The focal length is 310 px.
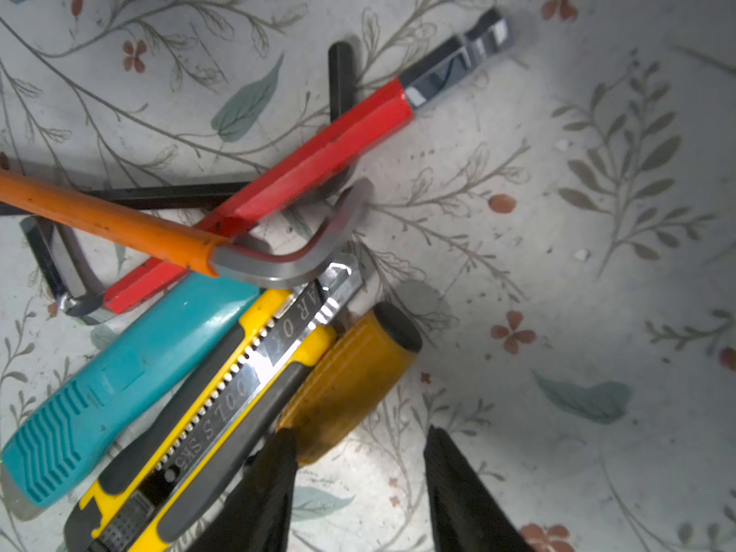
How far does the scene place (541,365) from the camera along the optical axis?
3.95 inches

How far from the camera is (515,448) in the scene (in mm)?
105

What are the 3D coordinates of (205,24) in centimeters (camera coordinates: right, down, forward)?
(-5.9, -8.6, 10.9)

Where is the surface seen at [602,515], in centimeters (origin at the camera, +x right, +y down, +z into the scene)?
(7.5, 7.2, 10.2)

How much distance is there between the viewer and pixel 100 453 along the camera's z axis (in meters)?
0.13

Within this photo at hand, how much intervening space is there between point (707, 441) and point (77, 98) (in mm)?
248

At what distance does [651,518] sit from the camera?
99 mm

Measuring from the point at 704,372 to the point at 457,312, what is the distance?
0.232ft

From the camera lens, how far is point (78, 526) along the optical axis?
0.12m

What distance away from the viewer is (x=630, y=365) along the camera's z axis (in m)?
0.10

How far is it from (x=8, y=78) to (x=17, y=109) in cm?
1.3

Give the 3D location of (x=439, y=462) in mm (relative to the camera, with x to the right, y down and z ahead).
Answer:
(18, 45, 81)

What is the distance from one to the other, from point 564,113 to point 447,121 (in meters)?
0.03

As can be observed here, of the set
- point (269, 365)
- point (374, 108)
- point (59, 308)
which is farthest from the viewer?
point (59, 308)

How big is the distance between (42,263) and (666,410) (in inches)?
9.18

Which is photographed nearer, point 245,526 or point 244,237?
point 245,526

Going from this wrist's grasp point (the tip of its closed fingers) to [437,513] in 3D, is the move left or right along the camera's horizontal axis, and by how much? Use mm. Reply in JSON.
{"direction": "right", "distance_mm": 22}

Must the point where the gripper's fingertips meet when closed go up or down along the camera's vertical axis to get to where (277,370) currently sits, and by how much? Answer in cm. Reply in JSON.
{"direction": "up", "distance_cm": 1.8}

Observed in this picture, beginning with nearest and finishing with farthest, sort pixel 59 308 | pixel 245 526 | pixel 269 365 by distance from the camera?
pixel 245 526 → pixel 269 365 → pixel 59 308

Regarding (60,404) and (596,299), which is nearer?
(596,299)

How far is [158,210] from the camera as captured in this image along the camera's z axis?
0.12 metres

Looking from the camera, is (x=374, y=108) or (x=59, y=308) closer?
(x=374, y=108)

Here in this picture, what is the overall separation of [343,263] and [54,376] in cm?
14.9

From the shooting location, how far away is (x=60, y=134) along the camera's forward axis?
12.6 centimetres

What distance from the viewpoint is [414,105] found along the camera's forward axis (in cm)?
8.0

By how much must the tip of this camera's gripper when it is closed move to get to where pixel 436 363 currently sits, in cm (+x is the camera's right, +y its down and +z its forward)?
(2.6, -2.1, 1.1)

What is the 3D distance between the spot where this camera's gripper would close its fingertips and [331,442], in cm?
0.9
